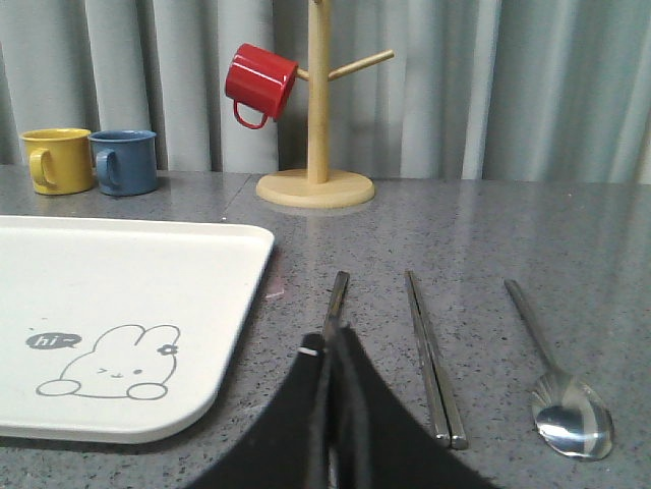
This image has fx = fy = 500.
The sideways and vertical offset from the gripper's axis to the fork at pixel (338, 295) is 0.007 m to the right and 0.100 m down.
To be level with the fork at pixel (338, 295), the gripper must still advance 0.227 m.
